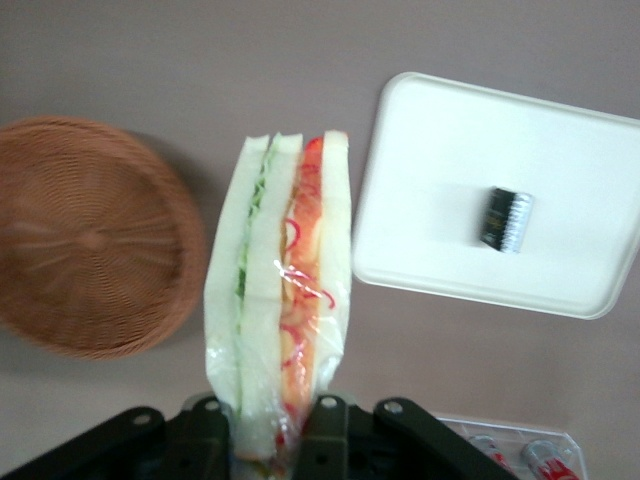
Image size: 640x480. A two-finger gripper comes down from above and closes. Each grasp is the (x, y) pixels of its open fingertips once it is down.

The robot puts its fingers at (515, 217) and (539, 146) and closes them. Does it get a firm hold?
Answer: No

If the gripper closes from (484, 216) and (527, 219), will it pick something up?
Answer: Yes

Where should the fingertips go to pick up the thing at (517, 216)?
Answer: [[496, 253], [514, 185]]

